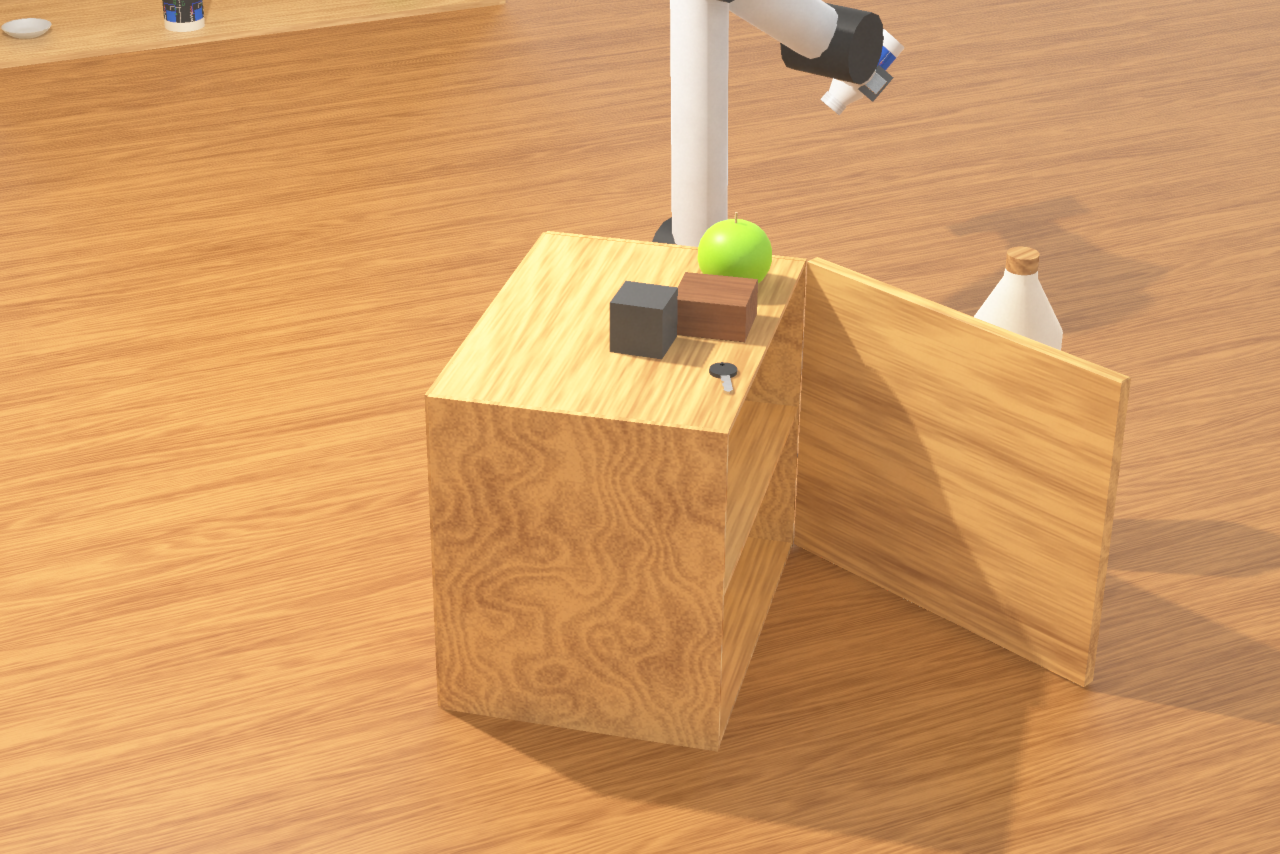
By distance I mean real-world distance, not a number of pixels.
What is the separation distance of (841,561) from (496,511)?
0.449 m

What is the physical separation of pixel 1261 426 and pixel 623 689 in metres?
0.903

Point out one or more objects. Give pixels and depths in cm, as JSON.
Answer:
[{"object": "cube", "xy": [643, 319], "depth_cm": 186.4}]

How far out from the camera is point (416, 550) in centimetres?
219.3

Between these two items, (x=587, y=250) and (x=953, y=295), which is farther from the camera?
(x=953, y=295)

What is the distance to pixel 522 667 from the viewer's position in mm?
1916

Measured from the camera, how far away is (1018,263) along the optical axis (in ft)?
6.764

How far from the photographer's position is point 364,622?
207.9cm

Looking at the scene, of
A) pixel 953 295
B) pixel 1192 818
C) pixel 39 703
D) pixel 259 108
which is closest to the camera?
pixel 1192 818

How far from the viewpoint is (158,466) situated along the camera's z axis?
2.337 meters

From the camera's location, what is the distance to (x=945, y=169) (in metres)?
3.095

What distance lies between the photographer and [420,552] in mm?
2189

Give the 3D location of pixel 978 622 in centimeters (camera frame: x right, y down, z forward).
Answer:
(31.2, 18.0, 205.7)

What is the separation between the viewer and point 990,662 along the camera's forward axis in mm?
2029

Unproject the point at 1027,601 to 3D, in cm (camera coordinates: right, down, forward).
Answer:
(34.8, 15.7, 200.4)

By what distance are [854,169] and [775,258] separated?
106.3 centimetres

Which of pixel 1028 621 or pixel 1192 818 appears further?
pixel 1028 621

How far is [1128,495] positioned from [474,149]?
3.988 feet
